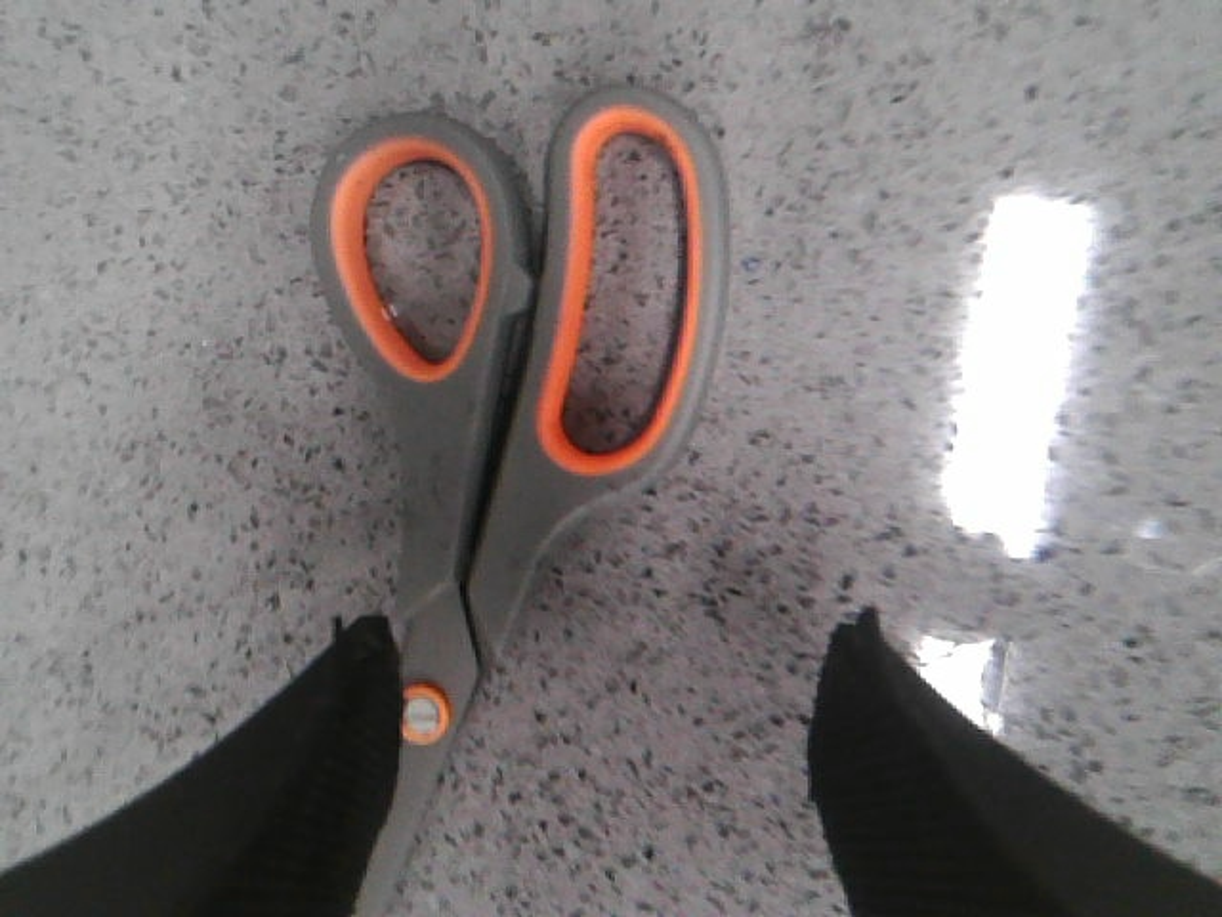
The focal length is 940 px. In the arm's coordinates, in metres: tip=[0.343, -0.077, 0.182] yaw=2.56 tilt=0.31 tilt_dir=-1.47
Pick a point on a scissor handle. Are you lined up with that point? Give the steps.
Scissor handle: at (548, 478)
Spot straight below the gripper: (671, 555)
Offset right in the picture ≈ -0.022 m
Offset up in the picture ≈ 0.015 m
Picture right, in the arm's axes = (cos(yaw), sin(yaw)) = (cos(2.56), sin(2.56)) = (-0.836, 0.549)
Picture up, in the arm's axes = (-sin(yaw), cos(yaw)) = (-0.549, -0.836)
Move = offset right · picture right + offset up · picture up = -0.022 · (-0.836, 0.549) + 0.015 · (-0.549, -0.836) = (0.010, -0.025) m
New position = tip + move = (0.343, -0.077) + (0.010, -0.025) = (0.353, -0.102) m
Length of the move = √(0.010² + (-0.025)²) = 0.027 m
Lined up (within 0.02 m)? 0.027 ≥ 0.02, so no
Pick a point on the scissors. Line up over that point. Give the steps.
Scissors: at (499, 476)
Spot straight below the gripper: (671, 555)
Offset right in the picture ≈ -0.032 m
Offset up in the picture ≈ 0.015 m
Picture right, in the arm's axes = (cos(yaw), sin(yaw)) = (cos(2.56), sin(2.56)) = (-0.836, 0.549)
Picture up, in the arm's axes = (-sin(yaw), cos(yaw)) = (-0.549, -0.836)
Move = offset right · picture right + offset up · picture up = -0.032 · (-0.836, 0.549) + 0.015 · (-0.549, -0.836) = (0.019, -0.030) m
New position = tip + move = (0.343, -0.077) + (0.019, -0.030) = (0.362, -0.107) m
Length of the move = √(0.019² + (-0.030)²) = 0.036 m
Lined up before the move (within 0.02 m)? 0.036 ≥ 0.02, so no
